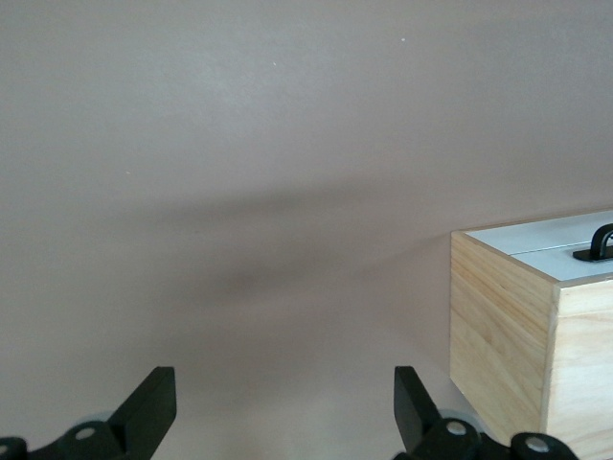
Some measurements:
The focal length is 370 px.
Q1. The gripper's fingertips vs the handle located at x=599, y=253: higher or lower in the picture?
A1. lower

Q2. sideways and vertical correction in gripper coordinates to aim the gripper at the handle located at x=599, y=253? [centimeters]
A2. 31.9 cm right / 2.1 cm up

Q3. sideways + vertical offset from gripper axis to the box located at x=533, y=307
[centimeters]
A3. 24.9 cm right / 3.6 cm down

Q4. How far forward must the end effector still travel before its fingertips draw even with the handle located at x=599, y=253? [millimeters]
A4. about 232 mm

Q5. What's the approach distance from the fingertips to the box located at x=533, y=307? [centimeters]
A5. about 22.8 cm

